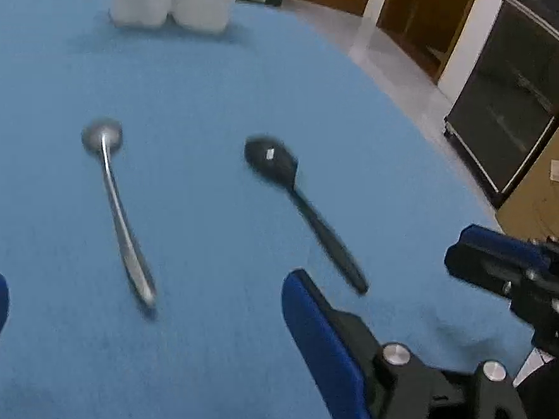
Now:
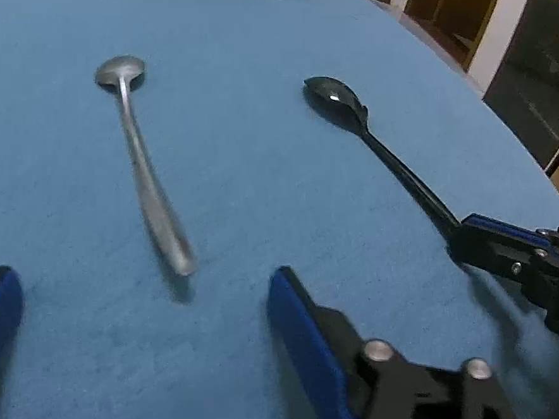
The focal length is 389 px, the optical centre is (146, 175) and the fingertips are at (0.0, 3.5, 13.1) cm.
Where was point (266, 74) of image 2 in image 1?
[222, 132]
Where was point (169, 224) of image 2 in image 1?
[140, 267]
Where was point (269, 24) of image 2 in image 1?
[231, 78]
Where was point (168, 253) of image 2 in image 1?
[139, 288]
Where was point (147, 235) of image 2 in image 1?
[124, 275]
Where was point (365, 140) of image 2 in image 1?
[291, 197]
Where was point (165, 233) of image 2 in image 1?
[137, 273]
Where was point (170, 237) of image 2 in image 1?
[141, 276]
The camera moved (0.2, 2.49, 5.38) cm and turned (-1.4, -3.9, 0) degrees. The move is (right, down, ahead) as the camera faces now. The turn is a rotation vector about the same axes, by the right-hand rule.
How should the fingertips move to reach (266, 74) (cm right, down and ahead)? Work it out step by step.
In image 1: (222, 132)
Lens distortion: too large to triangulate
Depth by eye ≈ 23.5 cm
Right of the camera ≈ 7.7 cm
Down from the camera ≈ -6.4 cm
From the fingertips = (right, down, depth) − fingertips = (7.7, -6.4, 23.5) − (0.0, 3.5, 13.1) = (7.7, -9.9, 10.4) cm
Between the fingers? no
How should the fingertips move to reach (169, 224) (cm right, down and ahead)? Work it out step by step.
In image 1: (140, 267)
Lens distortion: too large to triangulate
Depth by eye ≈ 14.1 cm
Right of the camera = (x − centre x) × depth / focal length = (169 − 146) × 14.1 / 389 = 0.8 cm
Down from the camera = (y − centre y) × depth / focal length = (224 − 175) × 14.1 / 389 = 1.8 cm
From the fingertips = (right, down, depth) − fingertips = (0.8, 1.8, 14.1) − (0.0, 3.5, 13.1) = (0.8, -1.7, 1.0) cm
Between the fingers? maybe
